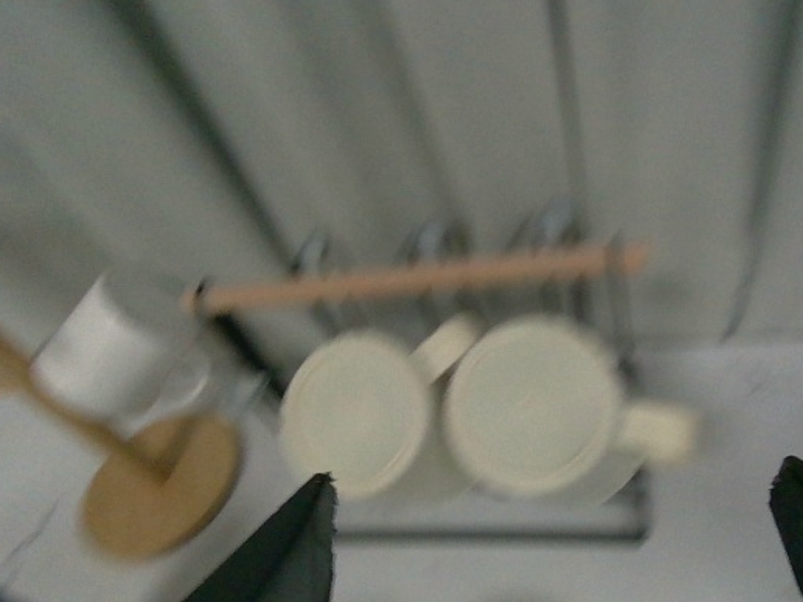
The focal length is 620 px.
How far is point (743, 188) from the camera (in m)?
0.307
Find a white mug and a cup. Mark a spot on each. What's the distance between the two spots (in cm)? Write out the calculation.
White mug: at (125, 359), depth ≈ 34.7 cm
Cup: at (359, 402), depth ≈ 26.9 cm
Difference across the image ≈ 14.8 cm
Depth difference = 34.7 − 26.9 = 7.8 cm
Total distance = √(difference across the image² + depth difference²) = √(14.8² + 7.8²) = 16.7 cm
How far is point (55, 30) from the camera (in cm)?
27.4
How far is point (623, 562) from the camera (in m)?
0.359
